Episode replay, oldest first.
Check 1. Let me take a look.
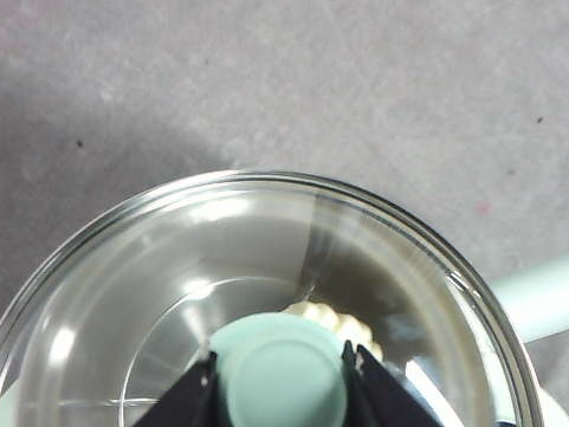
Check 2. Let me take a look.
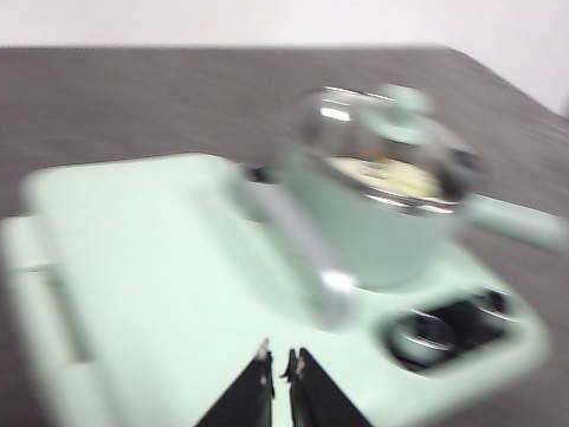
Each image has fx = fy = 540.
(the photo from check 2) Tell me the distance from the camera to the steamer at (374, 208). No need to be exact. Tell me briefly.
About 0.37 meters.
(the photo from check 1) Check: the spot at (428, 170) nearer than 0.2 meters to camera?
No.
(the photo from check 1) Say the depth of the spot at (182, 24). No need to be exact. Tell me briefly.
Looks like 0.39 meters.
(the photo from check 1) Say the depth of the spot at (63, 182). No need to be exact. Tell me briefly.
Maybe 0.34 meters.
